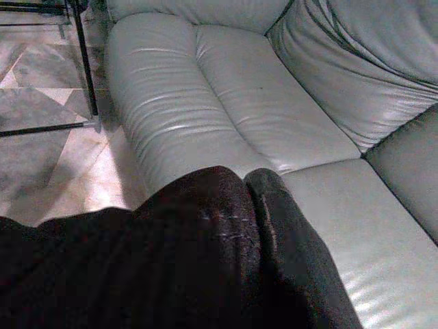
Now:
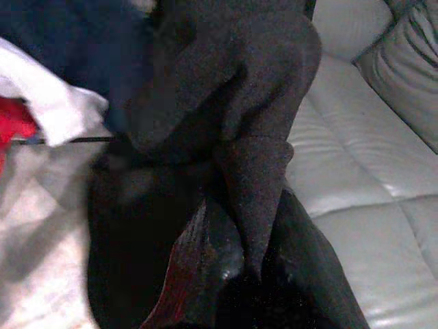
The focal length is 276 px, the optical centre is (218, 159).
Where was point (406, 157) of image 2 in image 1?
[302, 129]
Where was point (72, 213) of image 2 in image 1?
out of view
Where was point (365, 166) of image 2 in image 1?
[253, 143]
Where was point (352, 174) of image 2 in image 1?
[235, 153]
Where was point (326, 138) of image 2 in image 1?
[213, 117]
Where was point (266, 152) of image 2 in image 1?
moved
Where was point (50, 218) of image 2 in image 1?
out of view
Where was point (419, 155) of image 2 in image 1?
[317, 126]
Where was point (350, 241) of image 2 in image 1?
hidden
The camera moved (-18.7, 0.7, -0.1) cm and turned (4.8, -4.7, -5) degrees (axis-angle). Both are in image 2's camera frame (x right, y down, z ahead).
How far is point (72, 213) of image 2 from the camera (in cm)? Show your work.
Same point in image 1: out of view, so can't triangulate
Depth ≈ 78.4 cm
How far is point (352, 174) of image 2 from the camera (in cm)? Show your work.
Same point in image 1: (235, 153)
Lens distortion: small
Corrected for the turn = (235, 153) rotated by (-4.8, 4.7, 5) degrees = (257, 179)
Parallax in x = 257 - 352 = -95 px
Pixels from centre = 257 - 218 = 39 px
Depth = (focal length * move right - pixels from centre * move ahead) / parallax = (276 * (-18.7) - 39 * (-0.1)) / (-95) = (-5161.2 - (-3.9)) / (-95) = -5157.3 / (-95) = 54.3 cm
